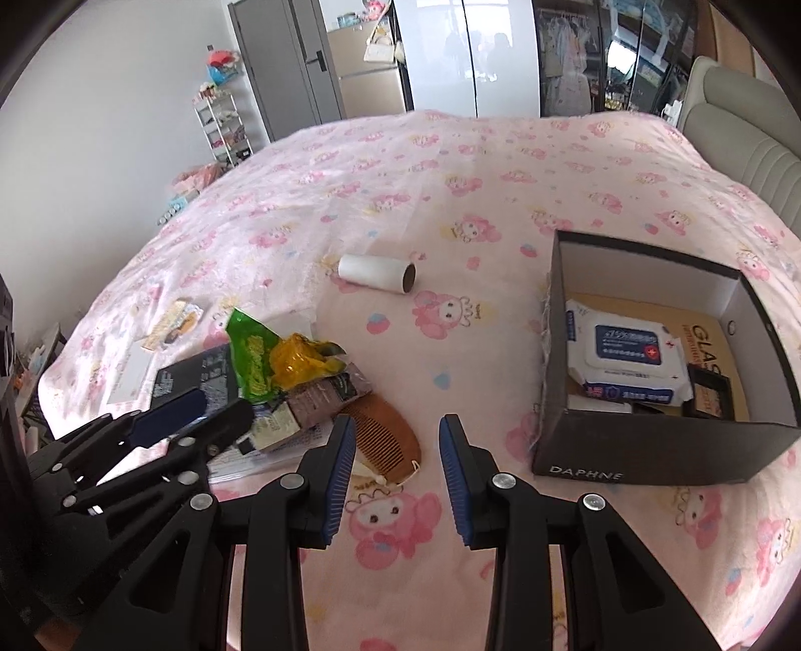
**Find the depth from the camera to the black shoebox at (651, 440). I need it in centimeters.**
Approx. 15.5 centimeters.

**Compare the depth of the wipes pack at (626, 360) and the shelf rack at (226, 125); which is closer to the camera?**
The wipes pack.

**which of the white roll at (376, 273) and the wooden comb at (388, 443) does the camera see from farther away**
The white roll.

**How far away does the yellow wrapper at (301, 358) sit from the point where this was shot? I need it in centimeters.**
Approx. 28.8 centimeters.

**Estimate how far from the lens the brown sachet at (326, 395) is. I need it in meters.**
Approx. 0.284 meters.

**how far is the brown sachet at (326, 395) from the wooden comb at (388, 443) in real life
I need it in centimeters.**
Approx. 7.4 centimeters.

